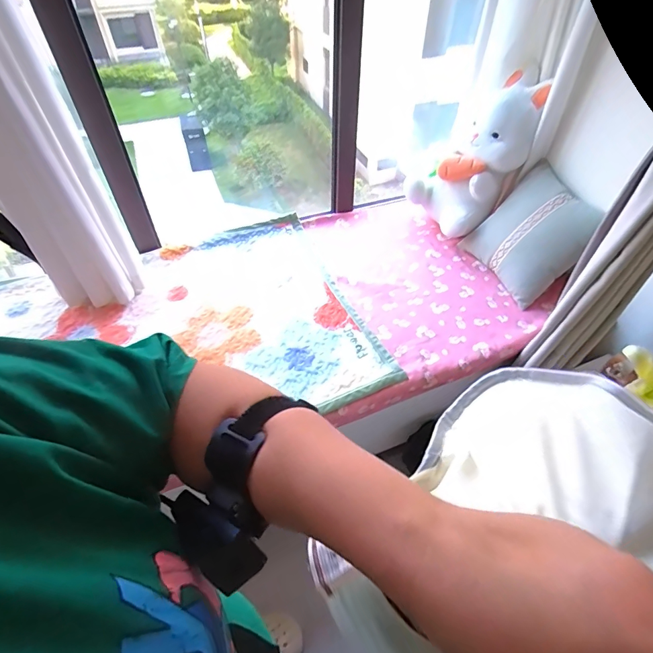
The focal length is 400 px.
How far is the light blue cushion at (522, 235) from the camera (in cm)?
126.9
